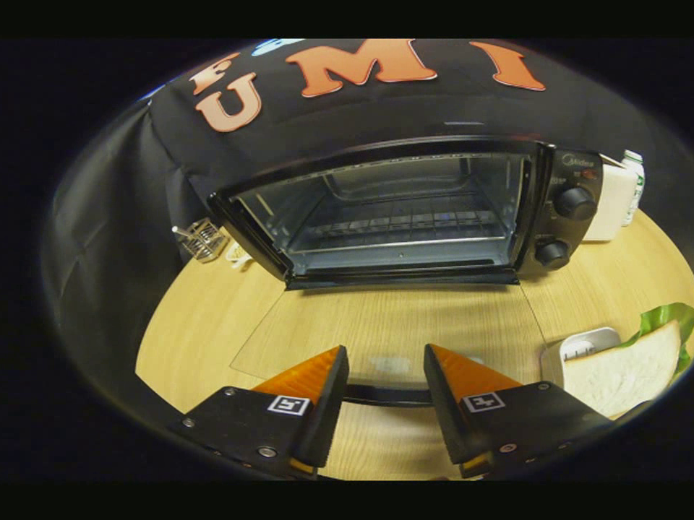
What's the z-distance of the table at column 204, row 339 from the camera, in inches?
13.3 inches

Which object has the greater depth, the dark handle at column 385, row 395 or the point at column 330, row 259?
the point at column 330, row 259

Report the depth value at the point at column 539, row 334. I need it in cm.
16.4 centimeters

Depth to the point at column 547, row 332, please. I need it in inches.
6.3 inches

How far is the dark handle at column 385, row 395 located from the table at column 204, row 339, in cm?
33.9 centimeters

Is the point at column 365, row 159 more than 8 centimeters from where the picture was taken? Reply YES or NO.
YES

